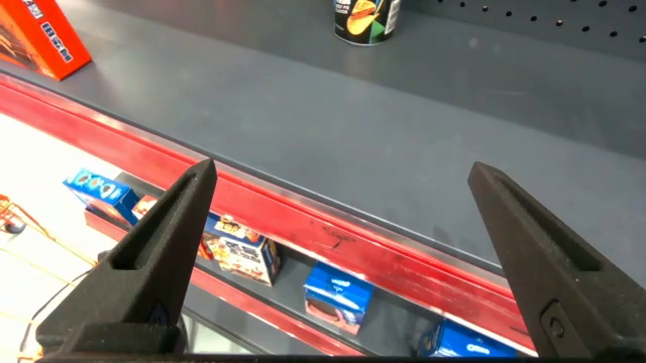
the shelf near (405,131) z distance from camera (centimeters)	31
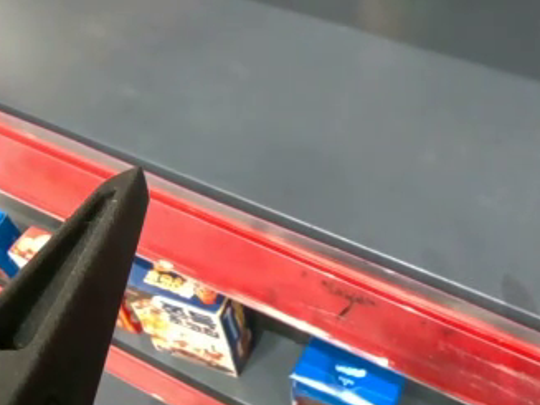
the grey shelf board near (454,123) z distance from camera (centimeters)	30
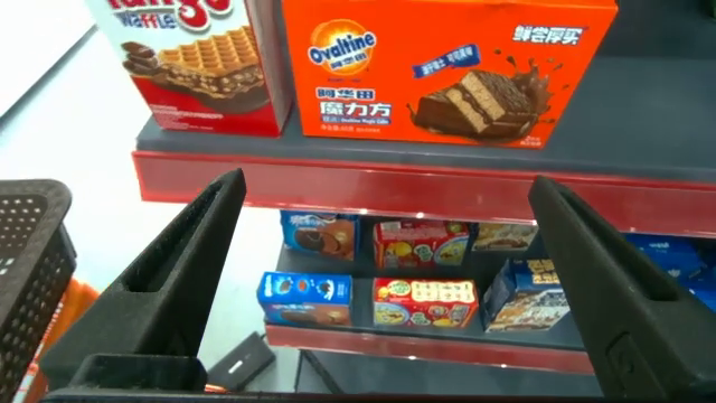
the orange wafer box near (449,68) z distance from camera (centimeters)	21
